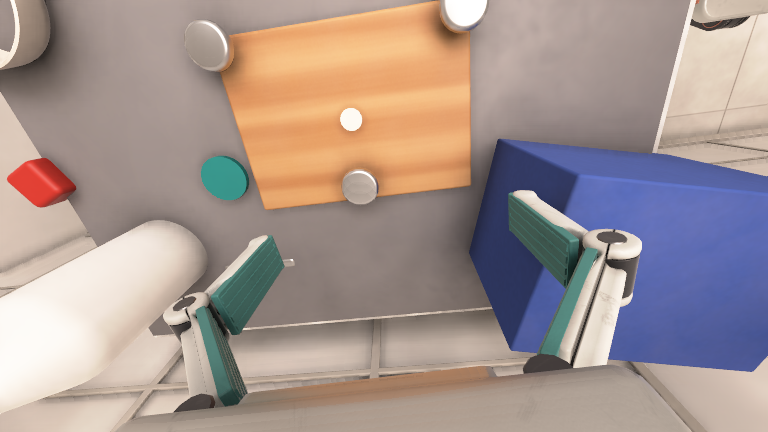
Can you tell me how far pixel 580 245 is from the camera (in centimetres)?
11.2

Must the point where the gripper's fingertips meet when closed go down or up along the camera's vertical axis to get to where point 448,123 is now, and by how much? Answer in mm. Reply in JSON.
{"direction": "up", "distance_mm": 96}

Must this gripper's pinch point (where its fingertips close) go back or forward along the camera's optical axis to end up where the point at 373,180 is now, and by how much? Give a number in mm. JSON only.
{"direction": "forward", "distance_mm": 83}

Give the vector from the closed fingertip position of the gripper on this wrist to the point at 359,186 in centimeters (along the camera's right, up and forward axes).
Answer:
(-2.6, 3.7, 8.6)

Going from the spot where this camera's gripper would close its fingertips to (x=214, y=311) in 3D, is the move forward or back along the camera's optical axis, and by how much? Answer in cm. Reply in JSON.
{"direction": "back", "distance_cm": 4.7}

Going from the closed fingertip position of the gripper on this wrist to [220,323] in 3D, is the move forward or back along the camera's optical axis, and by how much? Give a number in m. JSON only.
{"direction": "back", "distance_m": 0.045}

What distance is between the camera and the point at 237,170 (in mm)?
278

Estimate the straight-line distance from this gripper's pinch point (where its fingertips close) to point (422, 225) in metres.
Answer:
0.138

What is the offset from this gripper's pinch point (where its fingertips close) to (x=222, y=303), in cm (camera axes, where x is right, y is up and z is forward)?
(-7.5, -3.0, -4.8)

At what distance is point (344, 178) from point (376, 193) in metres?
0.033

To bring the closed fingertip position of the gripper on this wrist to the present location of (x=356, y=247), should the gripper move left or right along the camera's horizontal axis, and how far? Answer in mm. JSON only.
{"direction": "left", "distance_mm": 35}

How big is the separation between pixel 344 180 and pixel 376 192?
0.032m

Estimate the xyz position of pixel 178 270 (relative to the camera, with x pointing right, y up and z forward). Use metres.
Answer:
(-0.211, -0.056, 0.283)

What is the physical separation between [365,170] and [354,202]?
3.3 centimetres

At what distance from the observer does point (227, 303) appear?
0.127 m

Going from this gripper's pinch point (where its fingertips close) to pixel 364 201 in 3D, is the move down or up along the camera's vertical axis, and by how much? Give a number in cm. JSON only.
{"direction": "up", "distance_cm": 2.4}

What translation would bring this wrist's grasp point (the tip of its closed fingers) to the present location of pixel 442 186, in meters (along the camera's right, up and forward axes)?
(0.057, 0.040, 0.109)

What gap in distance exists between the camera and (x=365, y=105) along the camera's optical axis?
9.92 inches

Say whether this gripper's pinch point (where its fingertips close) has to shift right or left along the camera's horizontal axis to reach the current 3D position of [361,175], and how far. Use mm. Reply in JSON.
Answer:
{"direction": "left", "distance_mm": 24}

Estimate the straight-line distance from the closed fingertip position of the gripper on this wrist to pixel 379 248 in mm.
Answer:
148
